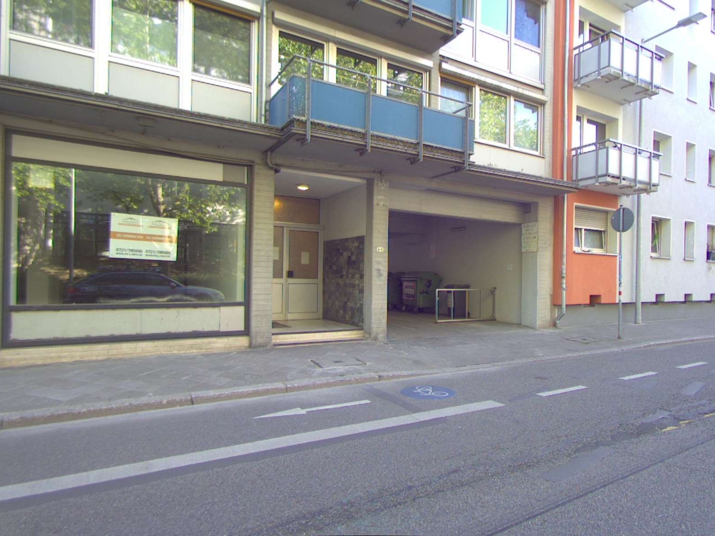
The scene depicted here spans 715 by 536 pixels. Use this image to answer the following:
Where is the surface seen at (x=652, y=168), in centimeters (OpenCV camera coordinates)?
(858, -277, 1255)

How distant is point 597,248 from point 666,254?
11.4ft

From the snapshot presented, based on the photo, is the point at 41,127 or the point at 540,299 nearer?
the point at 41,127

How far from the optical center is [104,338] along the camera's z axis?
23.6 ft

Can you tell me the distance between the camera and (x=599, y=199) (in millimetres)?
13047

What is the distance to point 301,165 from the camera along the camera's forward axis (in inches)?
345

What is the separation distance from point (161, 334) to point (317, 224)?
16.6 ft

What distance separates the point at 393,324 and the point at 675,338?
711cm

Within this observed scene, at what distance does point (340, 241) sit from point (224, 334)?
143 inches

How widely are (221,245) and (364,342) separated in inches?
149

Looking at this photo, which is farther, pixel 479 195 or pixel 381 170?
pixel 479 195

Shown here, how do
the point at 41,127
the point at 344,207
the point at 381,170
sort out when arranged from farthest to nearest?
1. the point at 344,207
2. the point at 381,170
3. the point at 41,127

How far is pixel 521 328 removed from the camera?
11.5 metres

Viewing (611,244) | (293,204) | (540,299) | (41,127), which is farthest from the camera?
(611,244)

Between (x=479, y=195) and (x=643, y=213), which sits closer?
(x=479, y=195)

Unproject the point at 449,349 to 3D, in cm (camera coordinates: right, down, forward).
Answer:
(181, 154, 862)

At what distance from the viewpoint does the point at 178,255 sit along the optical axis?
1752 cm

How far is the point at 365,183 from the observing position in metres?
9.59

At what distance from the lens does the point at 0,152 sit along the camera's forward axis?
655 centimetres

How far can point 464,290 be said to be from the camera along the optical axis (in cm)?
1300

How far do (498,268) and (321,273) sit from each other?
557 cm

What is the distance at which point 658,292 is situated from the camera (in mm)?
14794

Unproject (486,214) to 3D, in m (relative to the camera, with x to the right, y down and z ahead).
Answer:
(3.51, -1.39, 11.84)
